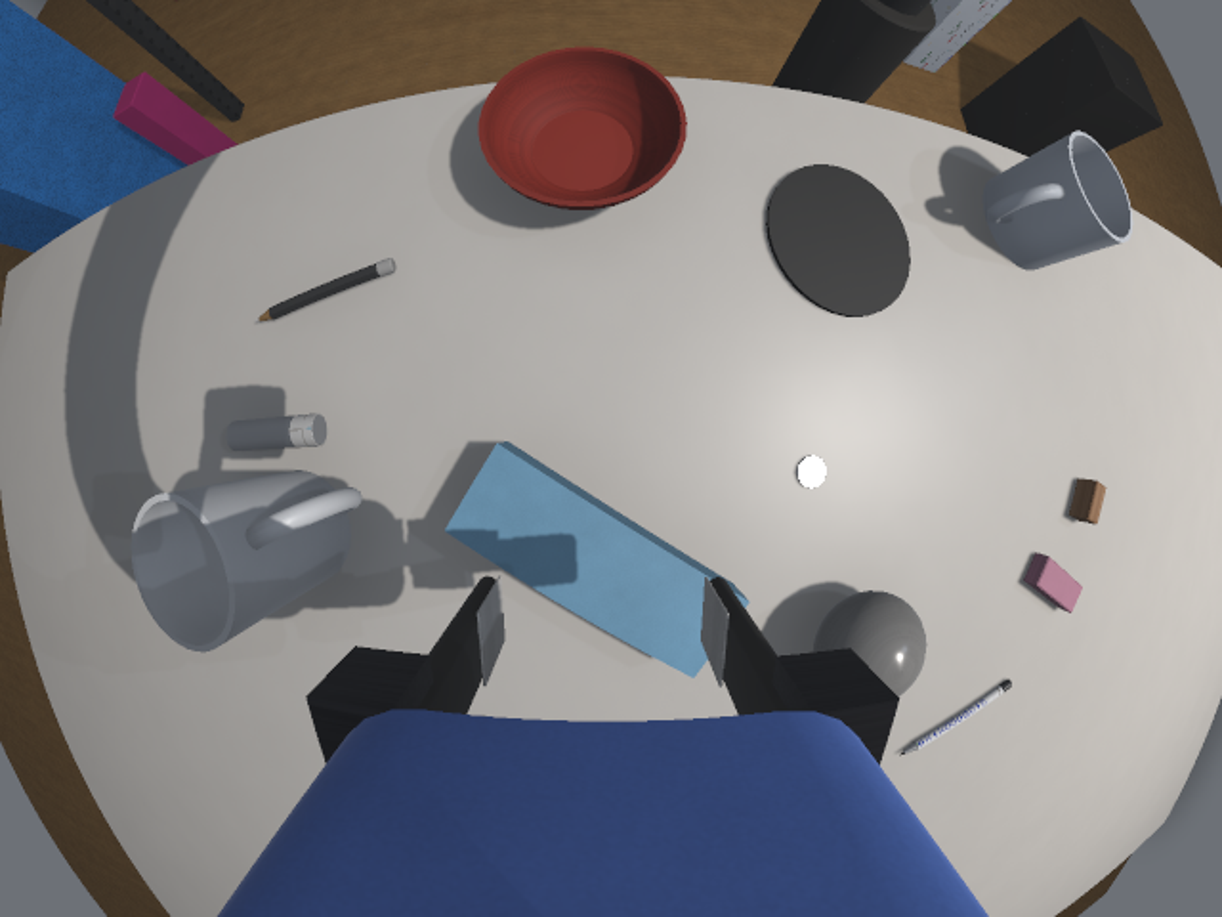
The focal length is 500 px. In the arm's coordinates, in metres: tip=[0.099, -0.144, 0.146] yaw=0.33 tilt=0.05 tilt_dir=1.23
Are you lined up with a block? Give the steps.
Block: at (587, 556)
Spot straight below the gripper: (598, 553)
Error right in the image ≈ -0.005 m
Error up in the image ≈ -0.002 m
Image right, in the arm's axes = (cos(yaw), sin(yaw)) = (cos(0.33), sin(0.33)) = (0.946, 0.324)
Image up, in the arm's axes = (-sin(yaw), cos(yaw)) = (-0.324, 0.946)
Move = error right × image right + error up × image up = -0.005 × (0.946, 0.324) + (-0.002) × (-0.324, 0.946) = (-0.004, -0.004) m
Target = tip + move = (0.099, -0.144) + (-0.004, -0.004) = (0.095, -0.148) m
Length of the move = √((-0.004)² + (-0.004)²) = 0.006 m
Lined up (within 0.02 m)? 0.006 < 0.02, so yes
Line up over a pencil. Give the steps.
Pencil: at (329, 289)
Spot straight below the gripper: (598, 553)
Error right in the image ≈ -0.152 m
Error up in the image ≈ 0.137 m
Image right, in the arm's axes = (cos(yaw), sin(yaw)) = (cos(0.33), sin(0.33)) = (0.946, 0.324)
Image up, in the arm's axes = (-sin(yaw), cos(yaw)) = (-0.324, 0.946)
Move = error right × image right + error up × image up = -0.152 × (0.946, 0.324) + 0.137 × (-0.324, 0.946) = (-0.188, 0.080) m
Target = tip + move = (0.099, -0.144) + (-0.188, 0.080) = (-0.089, -0.064) m
Length of the move = √((-0.188)² + 0.080²) = 0.204 m
Lined up before the move (within 0.02 m)? 0.204 ≥ 0.02, so no
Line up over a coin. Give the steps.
Coin: at (810, 470)
Spot straight below the gripper: (598, 553)
Error right in the image ≈ 0.119 m
Error up in the image ≈ 0.036 m
Image right, in the arm's axes = (cos(yaw), sin(yaw)) = (cos(0.33), sin(0.33)) = (0.946, 0.324)
Image up, in the arm's axes = (-sin(yaw), cos(yaw)) = (-0.324, 0.946)
Move = error right × image right + error up × image up = 0.119 × (0.946, 0.324) + 0.036 × (-0.324, 0.946) = (0.101, 0.073) m
Target = tip + move = (0.099, -0.144) + (0.101, 0.073) = (0.200, -0.071) m
Length of the move = √(0.101² + 0.073²) = 0.125 m
Lined up before the move (within 0.02 m)? 0.125 ≥ 0.02, so no
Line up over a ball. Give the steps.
Ball: at (877, 637)
Spot straight below the gripper: (598, 553)
Error right in the image ≈ 0.139 m
Error up in the image ≈ -0.042 m
Image right, in the arm's axes = (cos(yaw), sin(yaw)) = (cos(0.33), sin(0.33)) = (0.946, 0.324)
Image up, in the arm's axes = (-sin(yaw), cos(yaw)) = (-0.324, 0.946)
Move = error right × image right + error up × image up = 0.139 × (0.946, 0.324) + (-0.042) × (-0.324, 0.946) = (0.145, 0.005) m
Target = tip + move = (0.099, -0.144) + (0.145, 0.005) = (0.244, -0.139) m
Length of the move = √(0.145² + 0.005²) = 0.145 m
Lined up before the move (within 0.02 m)? 0.145 ≥ 0.02, so no
